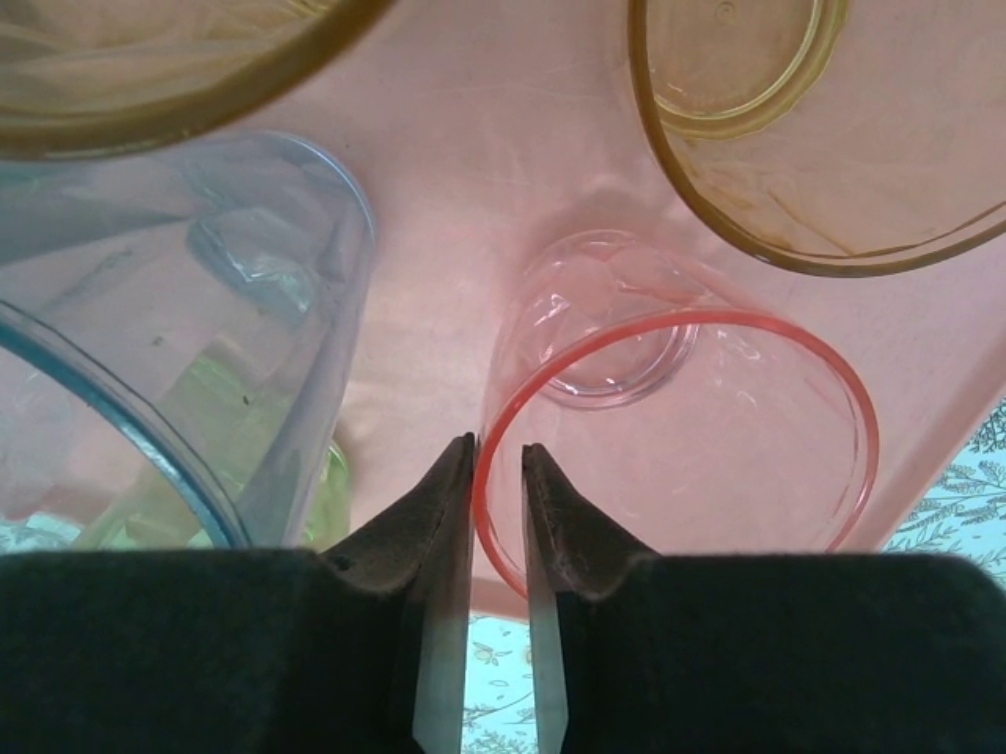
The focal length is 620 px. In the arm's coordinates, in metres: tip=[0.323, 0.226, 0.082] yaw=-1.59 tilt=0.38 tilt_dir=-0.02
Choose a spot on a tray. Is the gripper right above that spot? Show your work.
Tray: pixel (455, 157)
Where the gripper would land: (501, 337)
Gap right in the image ≈ -0.013 m
Gap up in the image ≈ 0.058 m
Image right, in the arm's axes = (cos(yaw), sin(yaw)) = (cos(-1.59), sin(-1.59)) = (-0.019, -1.000)
Image up, in the arm's axes = (-sin(yaw), cos(yaw)) = (1.000, -0.019)
Move = gap right * image right + gap up * image up = -0.013 * (-0.019, -1.000) + 0.058 * (1.000, -0.019) = (0.058, 0.012) m
Goal = tip + move = (0.323, 0.226) + (0.058, 0.012) = (0.381, 0.238) m
Length of the move = sqrt(0.058^2 + 0.012^2) = 0.059 m
Lined up (within 0.02 m)? 0.059 >= 0.02, so no
